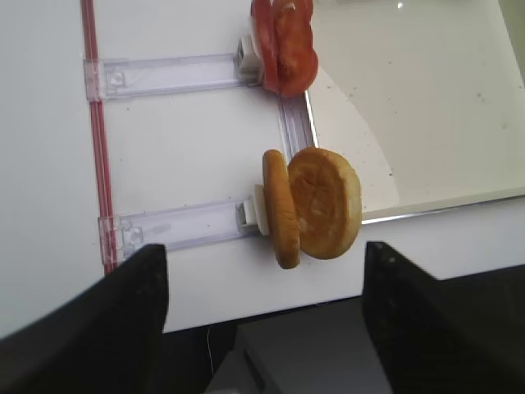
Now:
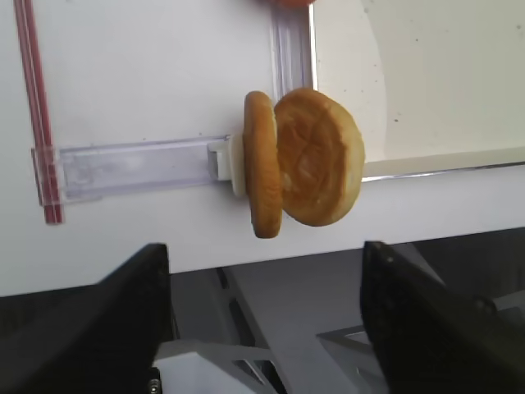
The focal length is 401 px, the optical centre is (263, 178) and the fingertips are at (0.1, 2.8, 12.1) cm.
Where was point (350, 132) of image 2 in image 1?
[345, 169]
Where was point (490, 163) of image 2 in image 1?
[482, 200]
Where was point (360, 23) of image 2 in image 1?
[346, 106]
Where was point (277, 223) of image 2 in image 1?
[296, 244]
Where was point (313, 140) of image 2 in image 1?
[319, 183]
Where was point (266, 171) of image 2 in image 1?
[282, 199]
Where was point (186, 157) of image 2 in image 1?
[219, 216]
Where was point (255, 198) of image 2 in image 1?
[276, 223]
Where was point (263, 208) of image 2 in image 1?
[283, 230]
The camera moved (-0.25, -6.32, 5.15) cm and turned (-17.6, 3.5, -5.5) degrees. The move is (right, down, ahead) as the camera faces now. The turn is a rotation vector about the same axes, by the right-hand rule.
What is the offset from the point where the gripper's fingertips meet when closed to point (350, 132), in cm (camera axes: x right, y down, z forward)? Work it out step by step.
In image 1: (345, 169)
Lens distortion: small
Corrected for the turn = (345, 169) rotated by (17.6, -3.5, 5.5) degrees = (330, 49)
Disparity in y = 49 - 132 = -83 px
Pixels from centre = 49 - 178 = -129 px
Depth = (focal length * move down - pixels from centre * move ahead) / disparity = (401 * (-6.32) - (-129) * 5.15) / (-83) = (-2534.32 - (-664.35)) / (-83) = -1869.97 / (-83) = 22.5 cm
Right of the camera = (x - centre x) * depth / focal length = (350 - 263) * 22.5 / 401 = 4.9 cm
Down from the camera = (y - centre y) * depth / focal length = (132 - 178) * 22.5 / 401 = -2.6 cm
From the fingertips = (right, down, depth) - fingertips = (4.9, -2.6, 22.5) - (0.1, 2.8, 12.1) = (4.8, -5.4, 10.4) cm
Between the fingers? no
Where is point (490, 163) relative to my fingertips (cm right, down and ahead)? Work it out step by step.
In image 1: (482, 200)
Lens distortion: small
Corrected for the turn = (482, 200) rotated by (17.6, -3.5, 5.5) degrees = (458, 96)
Disparity in y = 96 - 163 = -67 px
Pixels from centre = 96 - 178 = -82 px
Depth = (focal length * move down - pixels from centre * move ahead) / disparity = (401 * (-6.32) - (-82) * 5.15) / (-67) = (-2534.32 - (-422.3)) / (-67) = -2112.02 / (-67) = 31.5 cm
Right of the camera ~ 17.6 cm
Down from the camera ~ -1.1 cm
From the fingertips = (right, down, depth) - fingertips = (17.6, -1.1, 31.5) - (0.1, 2.8, 12.1) = (17.5, -3.9, 19.4) cm
Between the fingers? no
